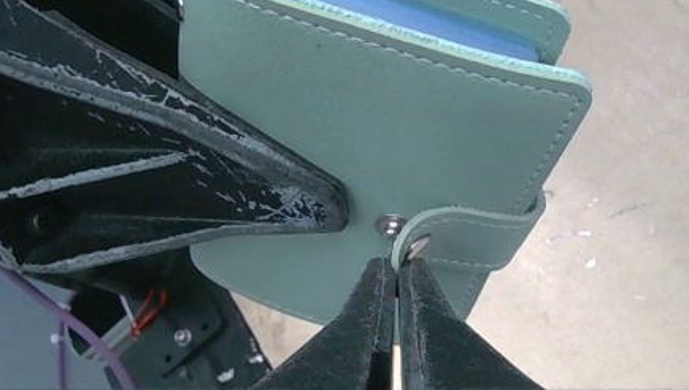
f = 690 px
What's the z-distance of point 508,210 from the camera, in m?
About 0.140 metres.
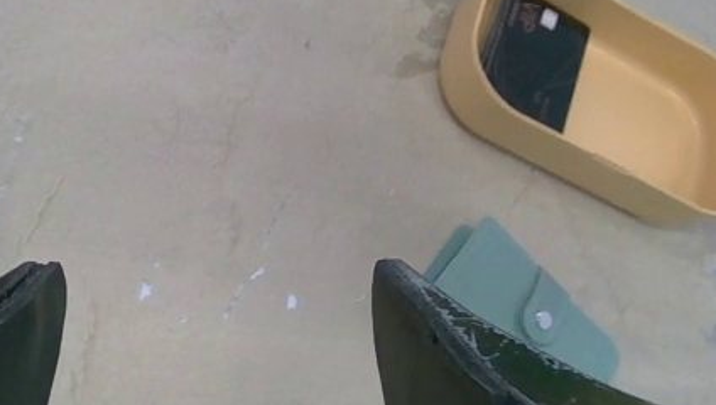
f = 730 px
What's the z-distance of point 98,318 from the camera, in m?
About 0.314 metres.
